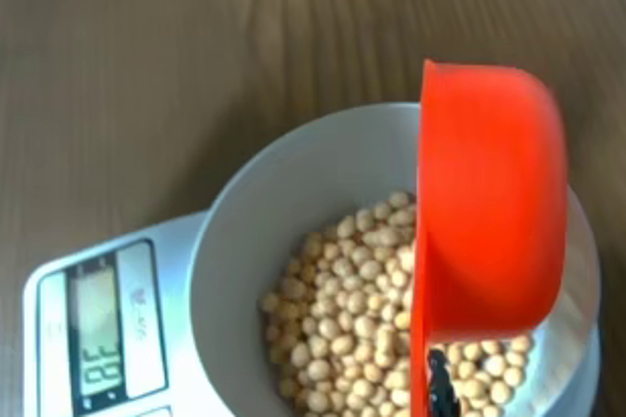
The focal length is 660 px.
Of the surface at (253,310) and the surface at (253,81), the surface at (253,310) is higher.
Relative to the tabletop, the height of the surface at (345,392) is 4.7 centimetres.
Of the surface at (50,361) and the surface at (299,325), the surface at (299,325) is higher.
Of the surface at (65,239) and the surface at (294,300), the surface at (294,300) is higher.
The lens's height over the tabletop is 25.6 centimetres.
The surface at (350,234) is 5.0 centimetres above the tabletop.
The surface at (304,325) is 4.8 centimetres above the tabletop.
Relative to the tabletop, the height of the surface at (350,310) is 5.3 centimetres.
